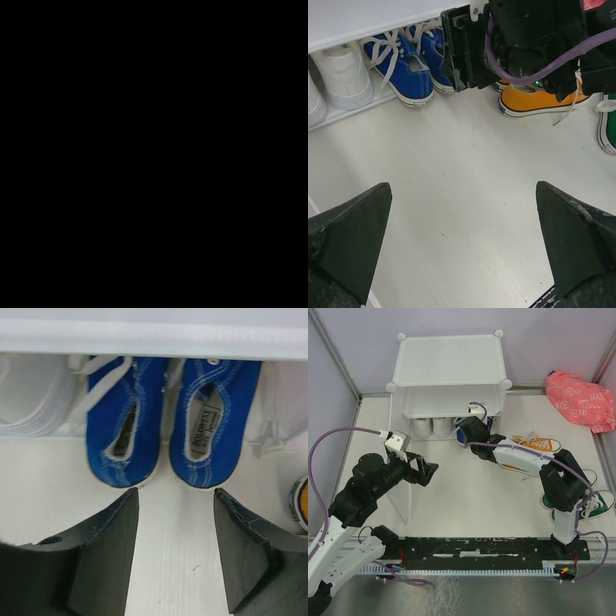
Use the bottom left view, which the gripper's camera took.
[request] lateral delta fingertips to the blue shoes near column 208, row 462
[centimeters]
[reply] Right 2.5 cm.
[request] How far forward until the jaws are level with the blue shoes near column 208, row 462 in centimeters?
[reply] Around 4.2 cm.
